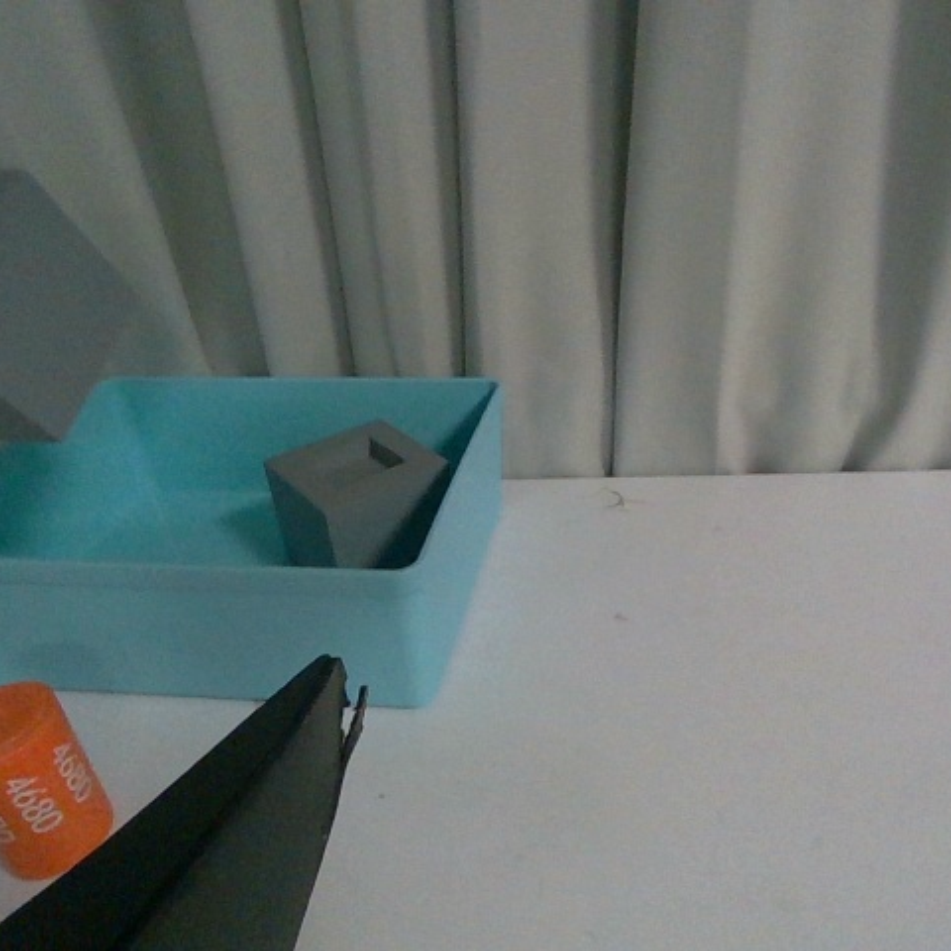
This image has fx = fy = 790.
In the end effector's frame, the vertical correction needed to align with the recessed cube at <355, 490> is 6.9 in down.
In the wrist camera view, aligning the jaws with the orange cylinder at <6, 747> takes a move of 9.6 in left and 7.4 in down.
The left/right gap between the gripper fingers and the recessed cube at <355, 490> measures 5.5 in left.
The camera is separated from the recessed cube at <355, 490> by 19.0 in.
